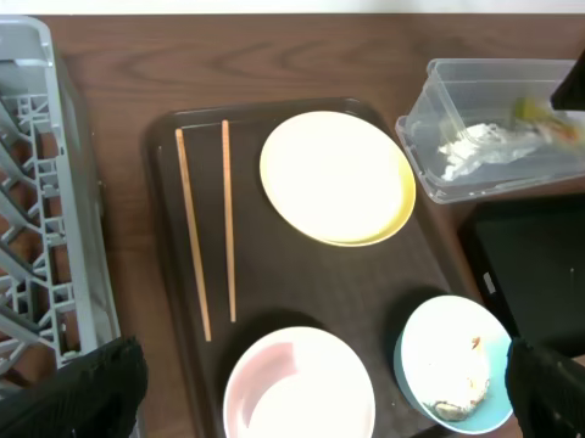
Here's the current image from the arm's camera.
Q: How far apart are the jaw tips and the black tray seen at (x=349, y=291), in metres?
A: 0.320 m.
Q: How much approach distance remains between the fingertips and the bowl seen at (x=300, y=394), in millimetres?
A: 171 mm.
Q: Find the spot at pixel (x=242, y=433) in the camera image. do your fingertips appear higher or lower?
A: Higher.
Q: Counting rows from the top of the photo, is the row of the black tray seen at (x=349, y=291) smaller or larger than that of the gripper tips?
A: Smaller.
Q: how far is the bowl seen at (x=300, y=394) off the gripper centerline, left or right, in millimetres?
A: Left: 19 mm.
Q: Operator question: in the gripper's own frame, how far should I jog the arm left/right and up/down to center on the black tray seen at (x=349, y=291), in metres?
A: Right: 0.027 m and down: 0.176 m.
